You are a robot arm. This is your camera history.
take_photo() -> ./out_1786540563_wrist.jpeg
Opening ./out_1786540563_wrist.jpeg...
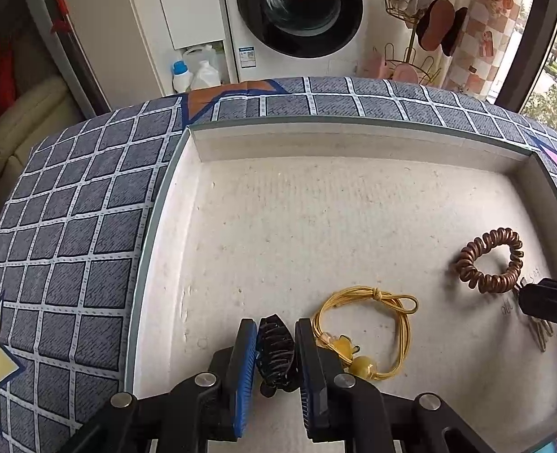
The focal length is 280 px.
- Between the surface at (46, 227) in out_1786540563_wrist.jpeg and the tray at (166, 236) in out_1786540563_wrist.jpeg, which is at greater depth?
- the surface at (46, 227) in out_1786540563_wrist.jpeg
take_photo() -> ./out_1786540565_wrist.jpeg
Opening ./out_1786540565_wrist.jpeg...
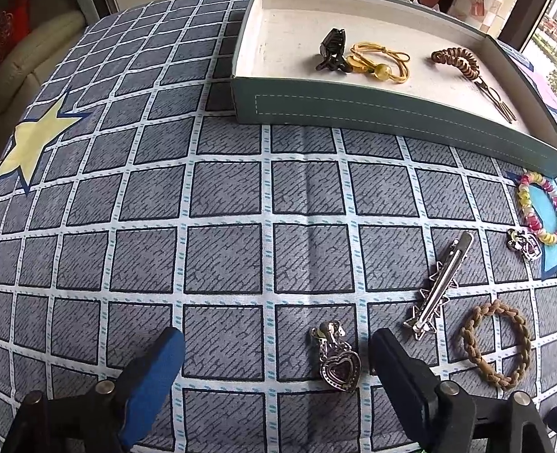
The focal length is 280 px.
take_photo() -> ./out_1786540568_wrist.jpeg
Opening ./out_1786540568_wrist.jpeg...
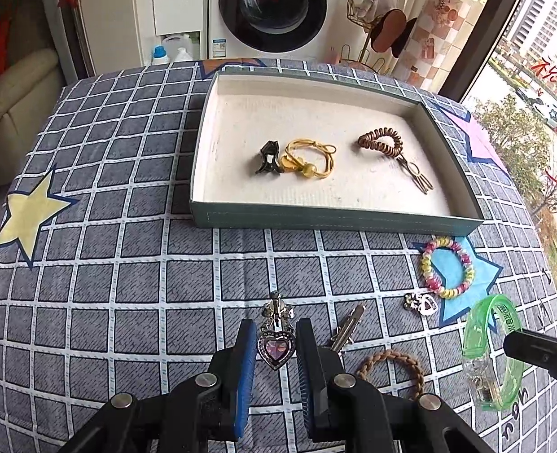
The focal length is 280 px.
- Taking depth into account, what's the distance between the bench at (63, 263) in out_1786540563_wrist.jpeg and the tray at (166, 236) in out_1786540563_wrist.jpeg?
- 10.6 cm
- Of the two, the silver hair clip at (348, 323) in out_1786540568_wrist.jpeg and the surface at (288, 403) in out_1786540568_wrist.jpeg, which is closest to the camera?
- the surface at (288, 403) in out_1786540568_wrist.jpeg
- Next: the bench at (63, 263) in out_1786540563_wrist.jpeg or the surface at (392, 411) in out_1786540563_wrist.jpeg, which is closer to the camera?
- the surface at (392, 411) in out_1786540563_wrist.jpeg
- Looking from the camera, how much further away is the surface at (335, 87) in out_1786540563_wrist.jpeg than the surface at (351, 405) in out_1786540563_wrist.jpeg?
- 18.6 cm
